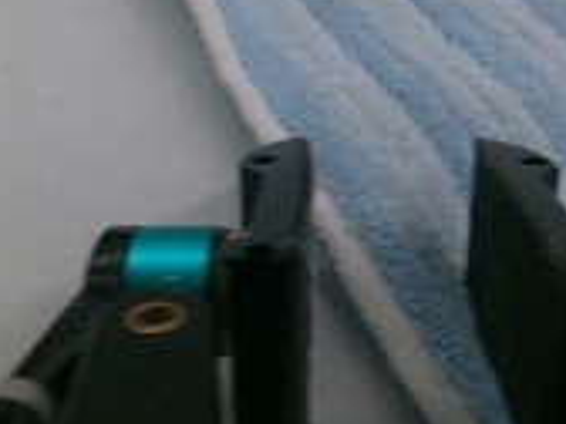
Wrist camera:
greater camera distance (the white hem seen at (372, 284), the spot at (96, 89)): spot at (96, 89)
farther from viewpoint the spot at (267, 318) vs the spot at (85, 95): spot at (85, 95)
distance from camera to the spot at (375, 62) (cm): 13.3
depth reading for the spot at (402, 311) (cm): 9.6
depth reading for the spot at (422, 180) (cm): 10.3
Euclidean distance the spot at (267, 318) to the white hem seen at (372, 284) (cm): 2.8
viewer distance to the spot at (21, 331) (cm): 10.7
